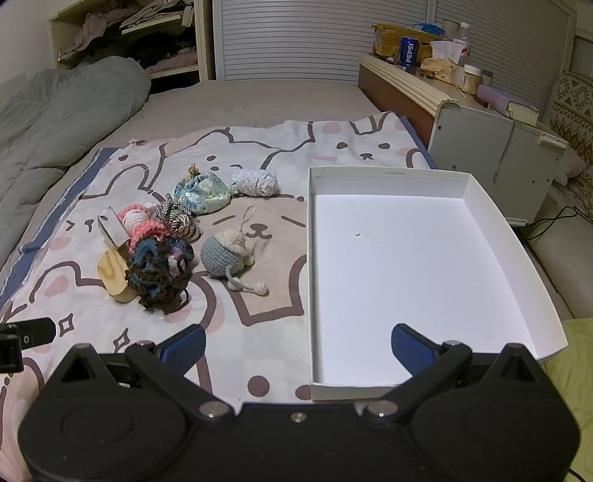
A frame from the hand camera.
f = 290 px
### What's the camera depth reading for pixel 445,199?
16.8 inches

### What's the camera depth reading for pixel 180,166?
21.3 inches

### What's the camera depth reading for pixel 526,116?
16.5 inches

